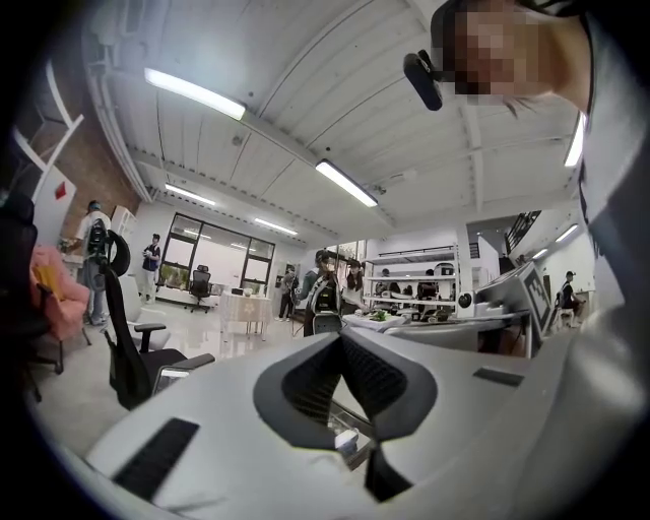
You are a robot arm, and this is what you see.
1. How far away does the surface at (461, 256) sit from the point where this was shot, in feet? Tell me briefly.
Approximately 7.5 feet.
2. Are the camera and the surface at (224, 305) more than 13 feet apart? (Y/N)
N.
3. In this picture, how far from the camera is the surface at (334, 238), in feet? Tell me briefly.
15.3 feet or so.
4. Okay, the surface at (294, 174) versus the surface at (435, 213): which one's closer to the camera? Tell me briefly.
Looks like the surface at (294, 174).
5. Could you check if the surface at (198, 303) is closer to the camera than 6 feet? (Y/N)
N.
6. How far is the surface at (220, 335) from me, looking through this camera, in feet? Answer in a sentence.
Its depth is about 6.6 feet.
